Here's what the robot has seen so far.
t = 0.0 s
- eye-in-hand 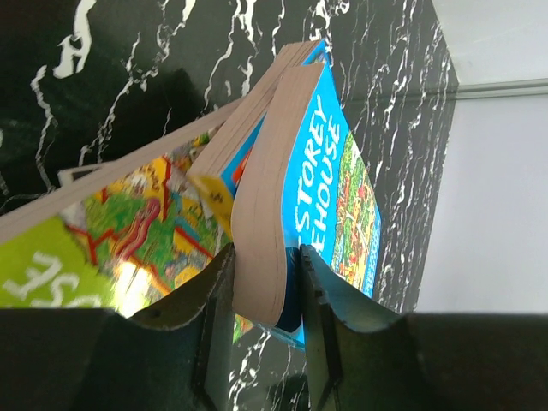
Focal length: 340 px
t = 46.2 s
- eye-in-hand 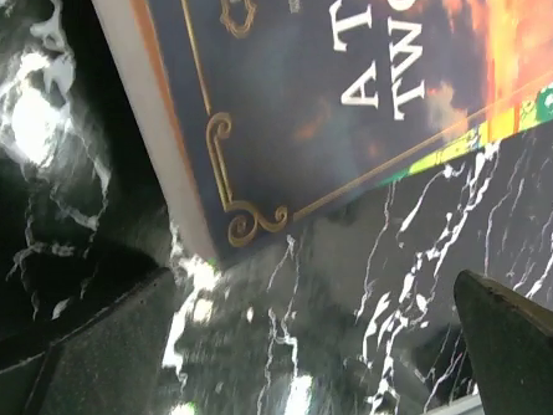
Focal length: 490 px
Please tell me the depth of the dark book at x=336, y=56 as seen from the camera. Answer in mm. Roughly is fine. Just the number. 115
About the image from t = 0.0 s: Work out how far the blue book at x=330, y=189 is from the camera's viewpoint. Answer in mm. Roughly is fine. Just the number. 180
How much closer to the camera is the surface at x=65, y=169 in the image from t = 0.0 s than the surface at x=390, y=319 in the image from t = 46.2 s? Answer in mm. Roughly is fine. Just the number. 53
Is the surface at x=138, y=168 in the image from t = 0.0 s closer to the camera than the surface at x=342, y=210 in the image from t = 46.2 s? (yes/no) yes
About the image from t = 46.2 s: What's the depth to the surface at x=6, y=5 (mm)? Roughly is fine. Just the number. 114
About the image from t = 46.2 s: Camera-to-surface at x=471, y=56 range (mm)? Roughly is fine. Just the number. 147
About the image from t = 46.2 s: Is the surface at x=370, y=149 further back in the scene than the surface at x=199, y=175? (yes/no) yes
